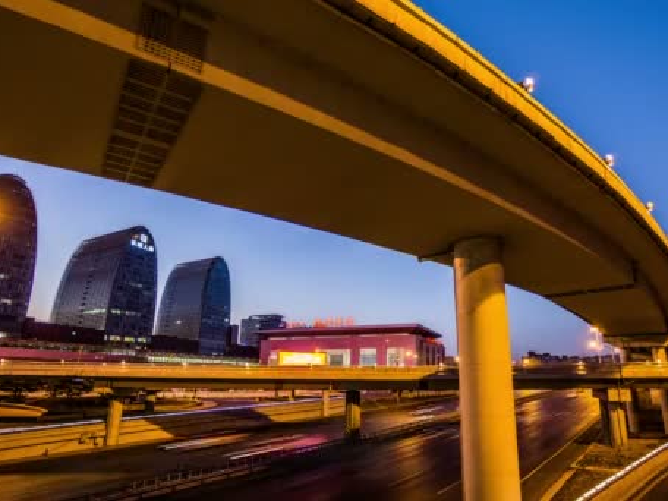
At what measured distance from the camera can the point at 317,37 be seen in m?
8.34

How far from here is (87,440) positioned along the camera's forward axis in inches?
1824

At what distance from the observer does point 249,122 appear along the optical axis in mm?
8950

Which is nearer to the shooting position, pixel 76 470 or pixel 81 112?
pixel 81 112

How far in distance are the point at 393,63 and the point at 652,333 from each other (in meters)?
58.2

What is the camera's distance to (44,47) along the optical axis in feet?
23.5

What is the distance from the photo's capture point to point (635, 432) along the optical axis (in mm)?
49504

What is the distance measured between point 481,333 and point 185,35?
1276cm

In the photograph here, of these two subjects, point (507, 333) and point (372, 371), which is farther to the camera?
point (372, 371)

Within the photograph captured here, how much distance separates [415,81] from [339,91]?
1.69 meters

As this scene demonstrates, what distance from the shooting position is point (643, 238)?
19.8 metres

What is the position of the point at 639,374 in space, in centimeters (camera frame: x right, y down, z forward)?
(2733, 1105, 3692)

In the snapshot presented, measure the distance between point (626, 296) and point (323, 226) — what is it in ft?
82.1

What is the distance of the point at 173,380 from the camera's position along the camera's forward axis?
152 ft

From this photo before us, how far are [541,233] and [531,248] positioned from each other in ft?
6.62

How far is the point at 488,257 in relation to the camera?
15.8 meters

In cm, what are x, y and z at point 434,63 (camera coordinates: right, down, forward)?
(212, -393, 898)

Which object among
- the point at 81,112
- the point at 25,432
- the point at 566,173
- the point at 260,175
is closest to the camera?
the point at 81,112

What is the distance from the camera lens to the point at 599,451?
3688cm

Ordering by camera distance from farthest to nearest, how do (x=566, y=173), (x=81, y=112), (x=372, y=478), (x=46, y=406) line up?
(x=46, y=406), (x=372, y=478), (x=566, y=173), (x=81, y=112)

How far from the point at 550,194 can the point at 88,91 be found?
13.8 meters

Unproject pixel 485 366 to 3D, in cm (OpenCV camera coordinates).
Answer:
(534, 408, 1487)

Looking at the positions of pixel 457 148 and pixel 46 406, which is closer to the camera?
pixel 457 148
